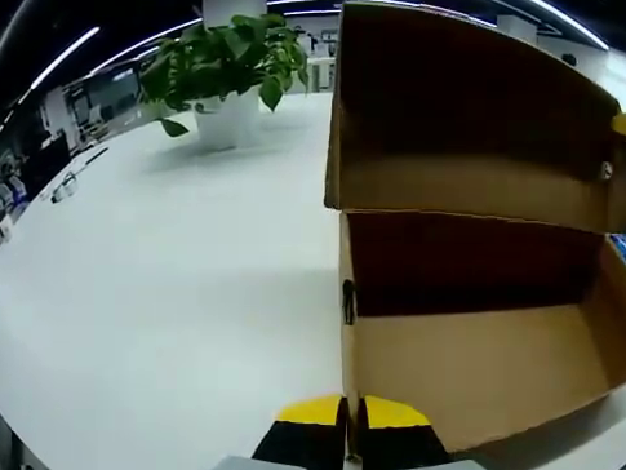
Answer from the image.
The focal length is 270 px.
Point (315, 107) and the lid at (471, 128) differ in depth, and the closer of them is the lid at (471, 128).
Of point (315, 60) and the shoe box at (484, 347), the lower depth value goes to the shoe box at (484, 347).
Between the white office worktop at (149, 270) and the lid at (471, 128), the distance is 15.0 in.
